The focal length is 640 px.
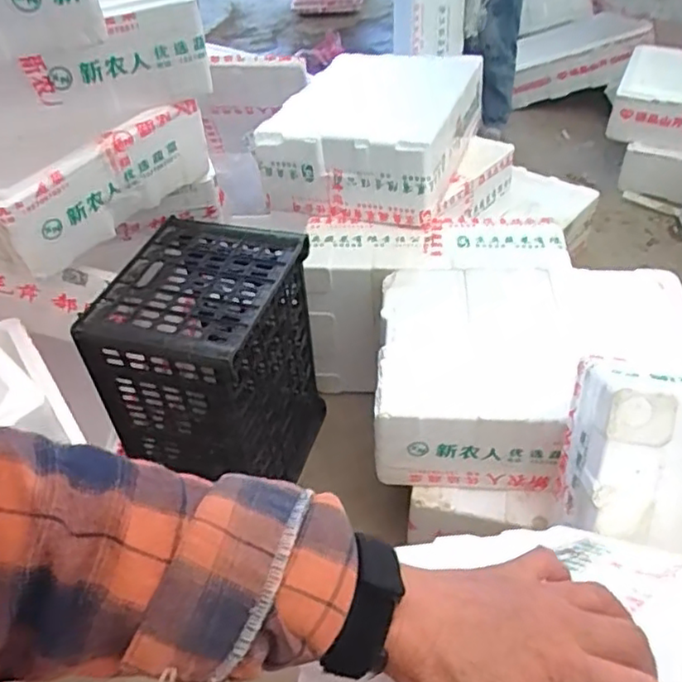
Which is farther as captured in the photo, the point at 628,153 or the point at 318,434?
the point at 628,153

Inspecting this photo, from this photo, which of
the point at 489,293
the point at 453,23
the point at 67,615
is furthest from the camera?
the point at 453,23

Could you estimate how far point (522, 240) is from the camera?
55.49 inches

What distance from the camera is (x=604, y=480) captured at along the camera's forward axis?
84.3 centimetres

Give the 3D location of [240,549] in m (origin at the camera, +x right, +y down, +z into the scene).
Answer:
(-0.044, 0.091, 0.278)

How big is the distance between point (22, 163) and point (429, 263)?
2.651 feet

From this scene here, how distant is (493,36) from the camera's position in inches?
91.00

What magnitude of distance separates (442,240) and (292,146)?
40.8cm

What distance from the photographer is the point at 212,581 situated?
0.880ft

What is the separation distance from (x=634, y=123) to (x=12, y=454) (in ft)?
7.738

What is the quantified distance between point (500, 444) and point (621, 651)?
0.789m

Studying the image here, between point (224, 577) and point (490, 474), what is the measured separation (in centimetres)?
92.4

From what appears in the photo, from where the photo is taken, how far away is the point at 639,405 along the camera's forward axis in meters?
0.812

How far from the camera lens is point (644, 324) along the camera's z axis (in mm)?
1214

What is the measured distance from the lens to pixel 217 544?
0.905 feet

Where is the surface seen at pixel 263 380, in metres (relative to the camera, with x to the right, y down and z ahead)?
(-0.147, 0.075, 1.215)

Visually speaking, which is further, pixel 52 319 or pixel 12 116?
pixel 52 319

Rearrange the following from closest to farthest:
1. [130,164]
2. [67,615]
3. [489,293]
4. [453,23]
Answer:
[67,615] → [130,164] → [489,293] → [453,23]

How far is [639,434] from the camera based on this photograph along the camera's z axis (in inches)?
32.29

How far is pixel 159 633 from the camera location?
0.867 feet

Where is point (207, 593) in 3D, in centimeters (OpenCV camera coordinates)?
(-5.5, 10.5, 26.5)

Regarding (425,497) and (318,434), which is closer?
(425,497)

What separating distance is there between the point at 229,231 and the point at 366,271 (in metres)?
0.303
